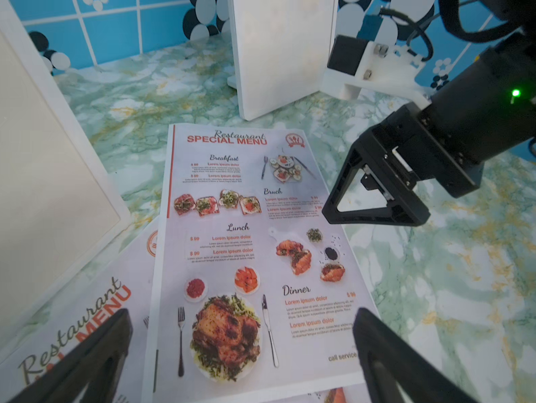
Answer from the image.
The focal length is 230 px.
**Looking at this frame, how far are the fingertips from the menu at (257, 279)?**
I'd put it at 132 millimeters.

